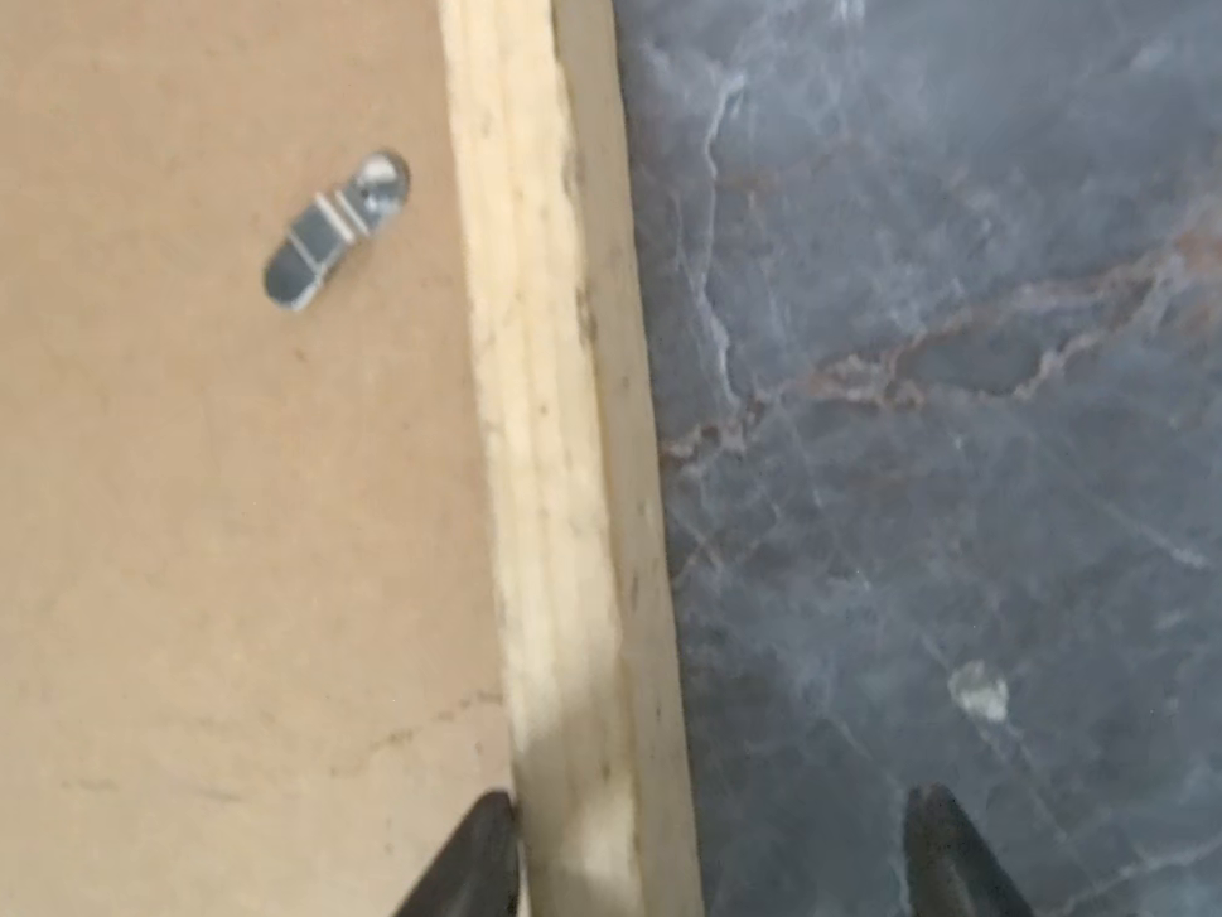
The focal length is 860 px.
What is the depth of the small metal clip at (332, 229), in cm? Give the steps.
True size ≈ 2.5 cm
Endpoints: (268, 295), (401, 158)
Size in pixels = √((401 - 268)² + (295 - 158)²) = 191 px
Distance = focal length · true size / size in pixels = 860 · 2.5 / 191 = 11.3 cm
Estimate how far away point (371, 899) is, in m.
0.111
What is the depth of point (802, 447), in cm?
10.7
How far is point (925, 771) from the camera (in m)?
0.103
